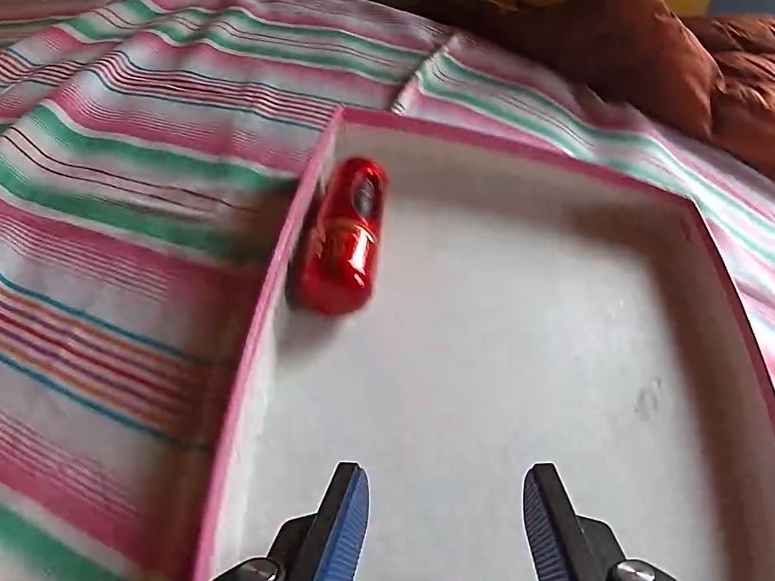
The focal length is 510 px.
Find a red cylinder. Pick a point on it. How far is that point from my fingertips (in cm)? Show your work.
Where the fingertips would meet: pixel (443, 472), depth ≈ 13.1 cm
Red cylinder: pixel (344, 236), depth ≈ 16.3 cm
Forward = object depth − fingertip depth = 16.3 − 13.1 = 3.2 cm
Right of the fingertips ≈ -3.3 cm
Down from the fingertips ≈ -7.0 cm
Straight-line distance = √(forward² + right² + down²) = √(3.2² + (-3.3)² + (-7.0)²) = 8.4 cm
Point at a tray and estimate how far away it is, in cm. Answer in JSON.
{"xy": [538, 356], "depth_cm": 18.5}
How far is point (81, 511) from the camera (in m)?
0.12
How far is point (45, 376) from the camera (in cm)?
13.5
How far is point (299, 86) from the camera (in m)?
0.27
